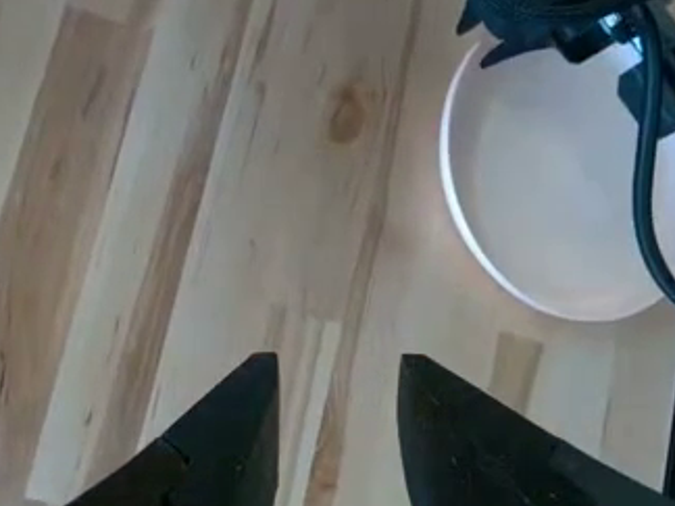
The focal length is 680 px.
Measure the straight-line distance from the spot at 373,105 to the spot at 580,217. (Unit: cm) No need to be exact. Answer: 15 centimeters.
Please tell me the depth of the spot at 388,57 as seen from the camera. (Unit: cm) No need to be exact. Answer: 39 centimeters.
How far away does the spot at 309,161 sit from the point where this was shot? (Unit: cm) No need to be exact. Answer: 36 centimeters.
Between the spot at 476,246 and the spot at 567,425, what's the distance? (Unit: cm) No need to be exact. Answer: 12 centimeters.
